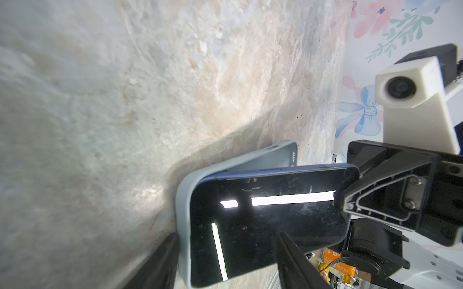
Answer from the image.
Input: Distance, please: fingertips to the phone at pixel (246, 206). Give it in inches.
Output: ~1.0 in
